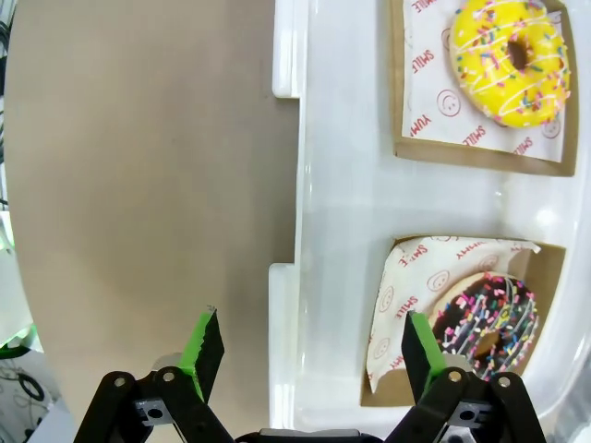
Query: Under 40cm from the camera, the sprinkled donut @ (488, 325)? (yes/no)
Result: yes
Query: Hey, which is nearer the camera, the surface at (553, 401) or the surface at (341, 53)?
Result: The surface at (341, 53) is closer.
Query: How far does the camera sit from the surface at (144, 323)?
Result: I'd estimate 24.2cm.
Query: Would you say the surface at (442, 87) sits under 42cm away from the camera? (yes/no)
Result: yes
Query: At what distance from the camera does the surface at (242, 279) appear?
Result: Looks like 23.0cm.
